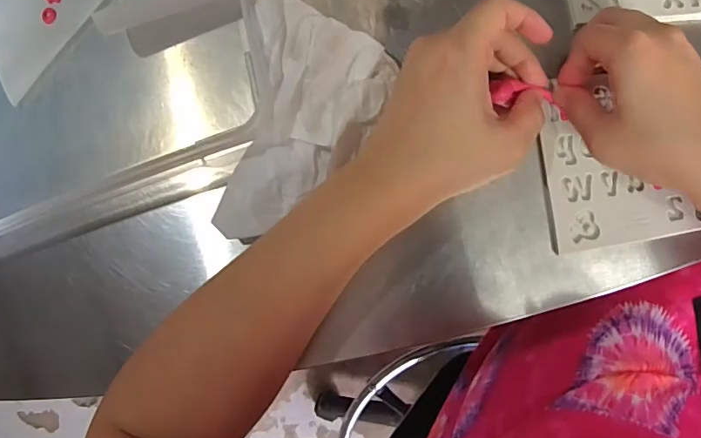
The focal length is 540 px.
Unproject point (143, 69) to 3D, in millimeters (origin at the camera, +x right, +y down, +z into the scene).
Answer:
(-140, -91, 323)

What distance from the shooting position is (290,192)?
0.294 metres

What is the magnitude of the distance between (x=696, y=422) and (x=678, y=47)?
1.102ft

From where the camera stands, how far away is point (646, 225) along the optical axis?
0.896ft

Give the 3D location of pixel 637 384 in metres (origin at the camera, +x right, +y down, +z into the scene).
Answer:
(0.218, 0.139, 0.366)

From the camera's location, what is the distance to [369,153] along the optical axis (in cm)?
25.7

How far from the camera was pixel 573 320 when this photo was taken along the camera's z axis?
0.411 m

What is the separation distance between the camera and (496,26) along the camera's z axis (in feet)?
0.780

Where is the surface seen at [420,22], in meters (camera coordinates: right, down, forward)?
(0.039, -0.118, 0.307)

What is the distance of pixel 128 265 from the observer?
32.1 centimetres

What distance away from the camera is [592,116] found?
0.247 m

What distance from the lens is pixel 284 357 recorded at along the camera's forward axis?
272 mm

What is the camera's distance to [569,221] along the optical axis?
0.282 meters
